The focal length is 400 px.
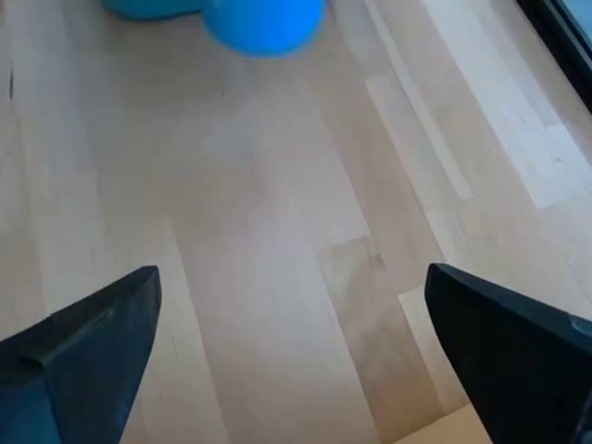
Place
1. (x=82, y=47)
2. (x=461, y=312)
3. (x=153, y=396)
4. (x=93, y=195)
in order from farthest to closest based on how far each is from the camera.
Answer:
(x=82, y=47)
(x=93, y=195)
(x=153, y=396)
(x=461, y=312)

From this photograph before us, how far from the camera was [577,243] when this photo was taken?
0.34 meters

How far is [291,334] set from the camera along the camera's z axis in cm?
27.7

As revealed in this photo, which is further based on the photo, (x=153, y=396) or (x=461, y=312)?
(x=153, y=396)

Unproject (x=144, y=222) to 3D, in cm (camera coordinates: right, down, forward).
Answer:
(-11.2, 0.1, 28.6)

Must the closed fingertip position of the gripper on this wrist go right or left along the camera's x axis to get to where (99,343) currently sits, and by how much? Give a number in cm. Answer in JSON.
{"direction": "left", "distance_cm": 3.6}

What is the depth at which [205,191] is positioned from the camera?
30.1 centimetres

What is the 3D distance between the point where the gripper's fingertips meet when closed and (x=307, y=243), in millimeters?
192

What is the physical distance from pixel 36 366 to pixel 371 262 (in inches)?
10.53

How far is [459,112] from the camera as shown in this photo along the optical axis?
365 mm

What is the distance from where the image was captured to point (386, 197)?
1.067 ft

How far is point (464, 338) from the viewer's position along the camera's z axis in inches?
3.73

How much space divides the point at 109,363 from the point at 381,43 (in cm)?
37.9

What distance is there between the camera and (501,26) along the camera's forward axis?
1.345 feet

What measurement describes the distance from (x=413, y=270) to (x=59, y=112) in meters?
0.30

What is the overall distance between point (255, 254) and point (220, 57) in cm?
18.1

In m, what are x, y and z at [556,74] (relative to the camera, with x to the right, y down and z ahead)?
(0.245, -0.139, 0.399)

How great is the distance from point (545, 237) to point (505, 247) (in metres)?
0.04

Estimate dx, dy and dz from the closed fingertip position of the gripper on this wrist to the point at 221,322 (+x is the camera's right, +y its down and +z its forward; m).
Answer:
(-0.052, 0.051, 0.162)

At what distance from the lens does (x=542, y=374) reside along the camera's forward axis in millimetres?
74

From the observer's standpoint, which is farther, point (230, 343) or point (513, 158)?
point (513, 158)

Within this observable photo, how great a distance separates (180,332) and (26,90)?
0.773 ft

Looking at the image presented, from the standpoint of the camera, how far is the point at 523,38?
40.8 centimetres

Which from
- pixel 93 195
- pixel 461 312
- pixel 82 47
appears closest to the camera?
pixel 461 312

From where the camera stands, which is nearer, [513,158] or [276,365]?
[276,365]

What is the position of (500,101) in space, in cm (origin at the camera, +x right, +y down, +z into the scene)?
(18.3, -10.9, 37.7)

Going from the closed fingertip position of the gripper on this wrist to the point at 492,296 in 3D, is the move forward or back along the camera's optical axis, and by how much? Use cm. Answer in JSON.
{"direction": "back", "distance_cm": 2.0}
